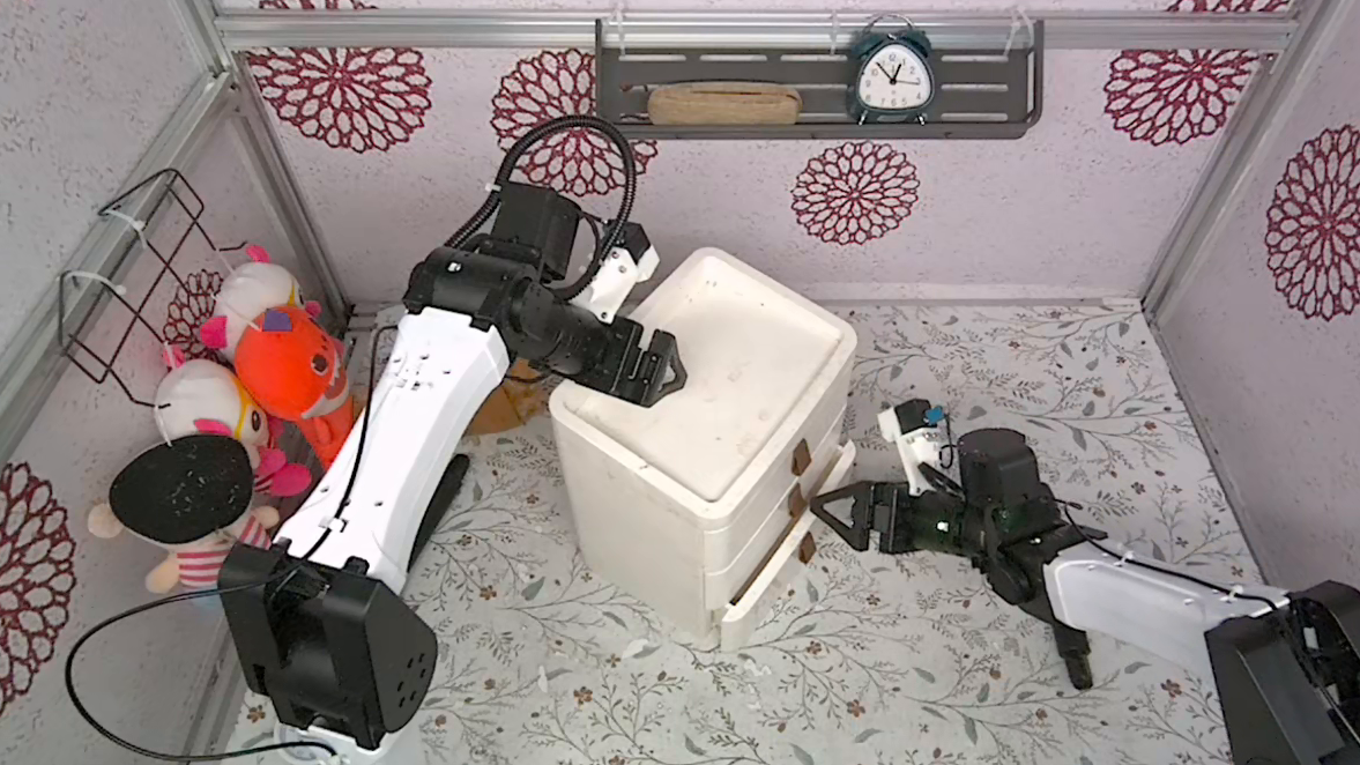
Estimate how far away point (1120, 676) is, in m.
0.898
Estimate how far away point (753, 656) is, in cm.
91.2
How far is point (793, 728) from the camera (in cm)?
86.5
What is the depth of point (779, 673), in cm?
90.3
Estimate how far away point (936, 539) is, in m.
0.797
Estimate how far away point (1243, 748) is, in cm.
48.9
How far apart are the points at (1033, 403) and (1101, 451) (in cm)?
10.2
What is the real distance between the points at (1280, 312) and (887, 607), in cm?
58.8
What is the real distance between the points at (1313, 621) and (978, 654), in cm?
44.0
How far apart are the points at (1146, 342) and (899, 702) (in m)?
0.659
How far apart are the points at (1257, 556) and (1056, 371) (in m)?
0.323
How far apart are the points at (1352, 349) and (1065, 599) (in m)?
0.526
